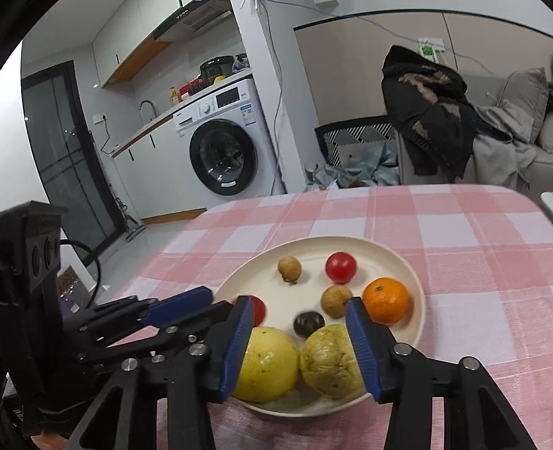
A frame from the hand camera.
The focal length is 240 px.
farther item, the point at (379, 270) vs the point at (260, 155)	The point at (260, 155)
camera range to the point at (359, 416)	0.12 meters
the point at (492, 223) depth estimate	0.22 meters
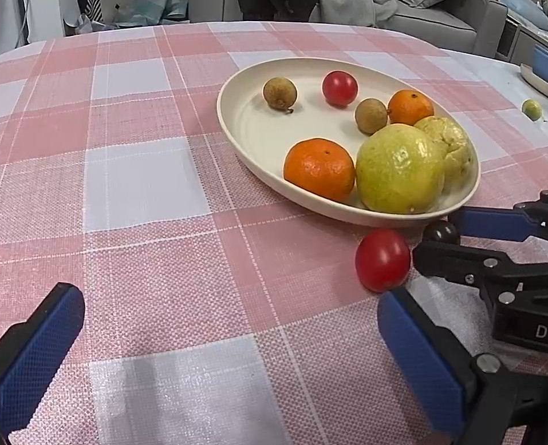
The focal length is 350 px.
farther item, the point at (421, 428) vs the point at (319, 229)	The point at (319, 229)
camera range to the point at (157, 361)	0.14 meters
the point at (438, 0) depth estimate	1.22 meters
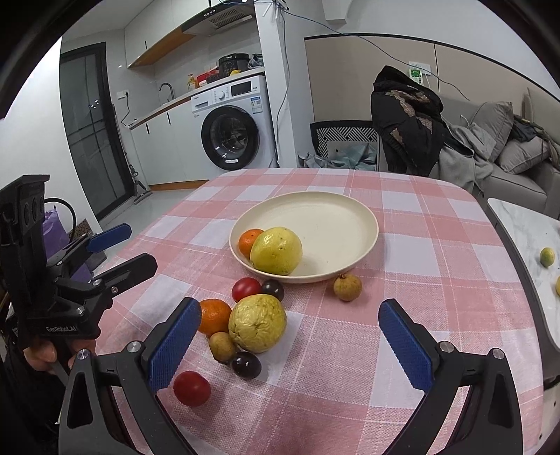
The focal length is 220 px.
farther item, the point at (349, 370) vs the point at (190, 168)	The point at (190, 168)
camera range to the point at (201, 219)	0.39 meters
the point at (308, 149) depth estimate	1.53 meters
